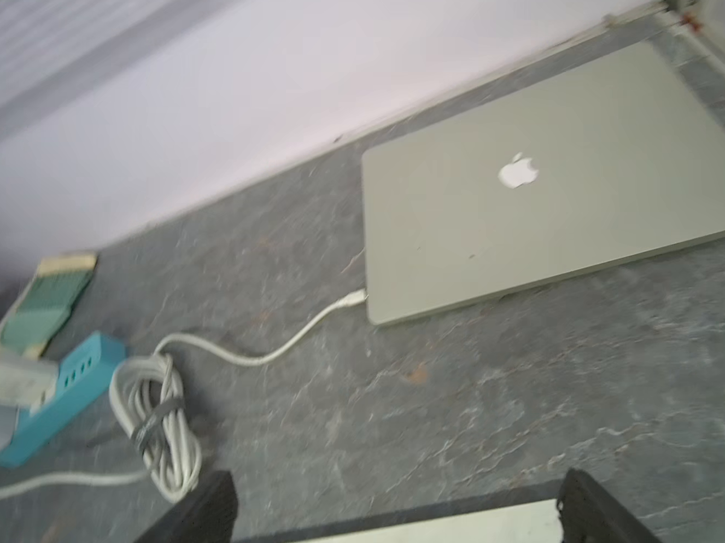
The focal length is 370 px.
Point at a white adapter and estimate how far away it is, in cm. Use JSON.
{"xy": [13, 380], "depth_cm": 39.1}
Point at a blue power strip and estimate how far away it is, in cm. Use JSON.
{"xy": [86, 369], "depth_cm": 40.9}
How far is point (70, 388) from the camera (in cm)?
40.3
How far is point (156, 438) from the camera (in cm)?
33.6
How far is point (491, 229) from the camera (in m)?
0.32
